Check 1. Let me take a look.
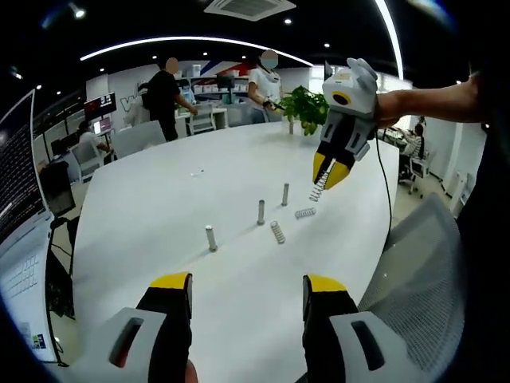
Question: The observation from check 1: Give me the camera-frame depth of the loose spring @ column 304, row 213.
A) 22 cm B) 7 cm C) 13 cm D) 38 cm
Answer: D) 38 cm

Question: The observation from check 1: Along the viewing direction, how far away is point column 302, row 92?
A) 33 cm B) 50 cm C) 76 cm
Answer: C) 76 cm

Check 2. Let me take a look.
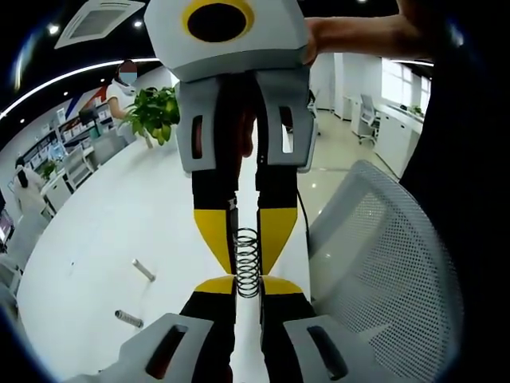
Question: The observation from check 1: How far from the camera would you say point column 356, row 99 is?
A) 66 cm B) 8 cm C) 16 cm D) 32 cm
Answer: C) 16 cm

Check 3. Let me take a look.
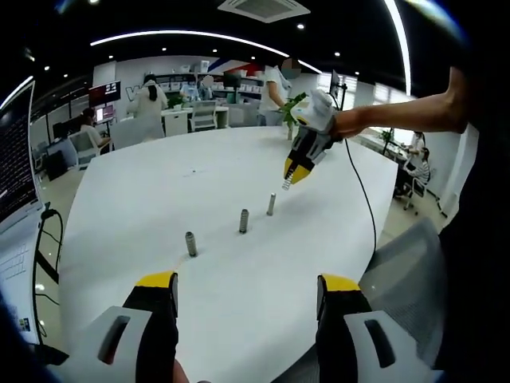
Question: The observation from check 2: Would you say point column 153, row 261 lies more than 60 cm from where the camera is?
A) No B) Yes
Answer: A) No

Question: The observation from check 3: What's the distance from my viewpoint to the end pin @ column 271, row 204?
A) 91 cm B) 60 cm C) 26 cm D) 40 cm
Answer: D) 40 cm

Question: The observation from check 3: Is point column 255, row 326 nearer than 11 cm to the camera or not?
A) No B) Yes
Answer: A) No

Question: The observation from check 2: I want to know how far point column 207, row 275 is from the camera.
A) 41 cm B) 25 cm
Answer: B) 25 cm

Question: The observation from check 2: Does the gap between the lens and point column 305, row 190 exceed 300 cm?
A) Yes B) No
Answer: B) No

